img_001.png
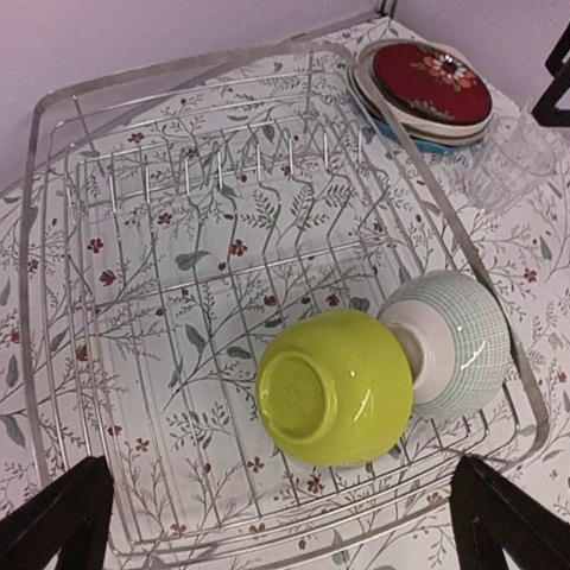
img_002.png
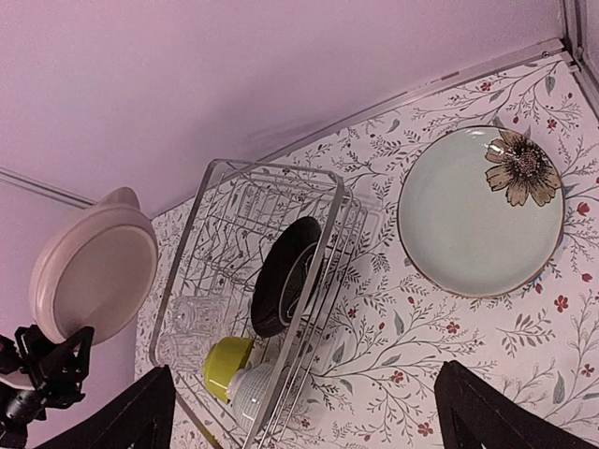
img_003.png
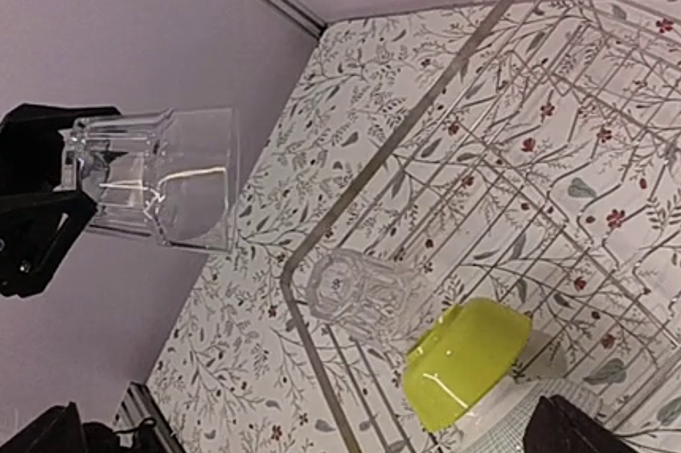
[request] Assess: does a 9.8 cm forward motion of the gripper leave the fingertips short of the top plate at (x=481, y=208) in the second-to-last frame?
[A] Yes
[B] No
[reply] [A] Yes
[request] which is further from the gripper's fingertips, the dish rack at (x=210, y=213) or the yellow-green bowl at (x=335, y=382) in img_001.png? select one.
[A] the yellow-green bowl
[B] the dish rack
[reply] [B] the dish rack
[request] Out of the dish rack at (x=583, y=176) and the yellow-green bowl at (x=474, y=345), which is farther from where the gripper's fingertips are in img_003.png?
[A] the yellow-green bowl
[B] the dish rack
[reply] [B] the dish rack
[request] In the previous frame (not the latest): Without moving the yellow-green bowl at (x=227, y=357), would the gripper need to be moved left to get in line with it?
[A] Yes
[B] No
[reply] [A] Yes
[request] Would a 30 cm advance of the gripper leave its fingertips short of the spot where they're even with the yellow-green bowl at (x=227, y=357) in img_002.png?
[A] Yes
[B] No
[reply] [B] No
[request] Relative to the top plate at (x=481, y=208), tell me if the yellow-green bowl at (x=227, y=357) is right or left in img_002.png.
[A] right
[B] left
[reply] [B] left
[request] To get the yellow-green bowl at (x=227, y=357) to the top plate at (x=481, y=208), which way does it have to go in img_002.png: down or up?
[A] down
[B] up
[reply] [B] up
